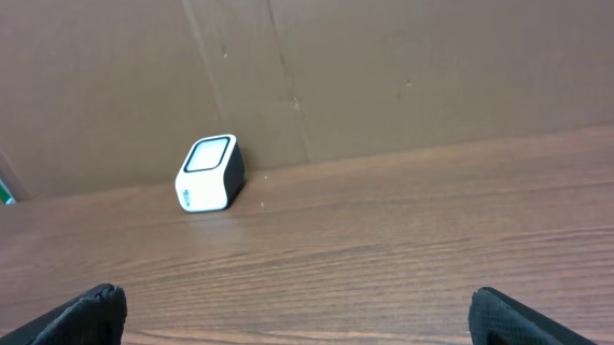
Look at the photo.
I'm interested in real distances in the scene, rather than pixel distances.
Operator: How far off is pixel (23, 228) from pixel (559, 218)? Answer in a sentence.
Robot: A straight line from pixel (559, 218) to pixel (23, 228) would be 92.5 cm long.
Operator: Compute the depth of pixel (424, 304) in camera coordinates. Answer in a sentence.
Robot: The distance between the lens and pixel (424, 304) is 31.5 cm.
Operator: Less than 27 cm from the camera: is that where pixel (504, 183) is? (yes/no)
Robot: No
